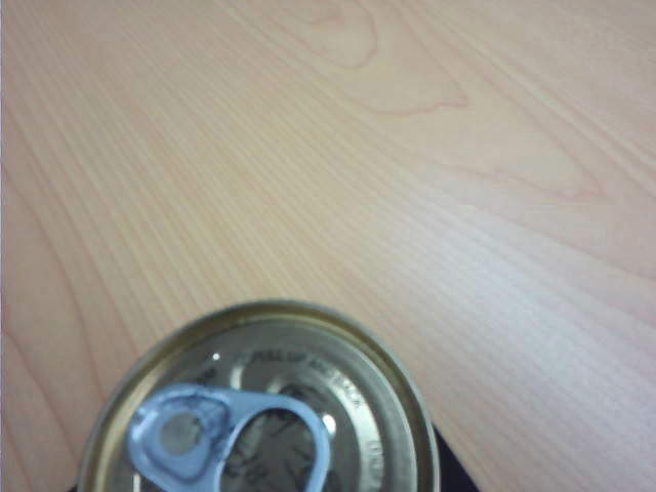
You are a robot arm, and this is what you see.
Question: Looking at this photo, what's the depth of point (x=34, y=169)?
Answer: Roughly 22.4 cm

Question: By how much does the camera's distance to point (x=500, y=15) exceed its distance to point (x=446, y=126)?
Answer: Roughly 4.0 cm

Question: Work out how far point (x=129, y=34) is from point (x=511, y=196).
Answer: Roughly 23.4 cm

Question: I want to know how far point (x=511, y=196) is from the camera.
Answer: Roughly 20.0 cm

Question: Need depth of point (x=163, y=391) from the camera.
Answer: Roughly 8.7 cm

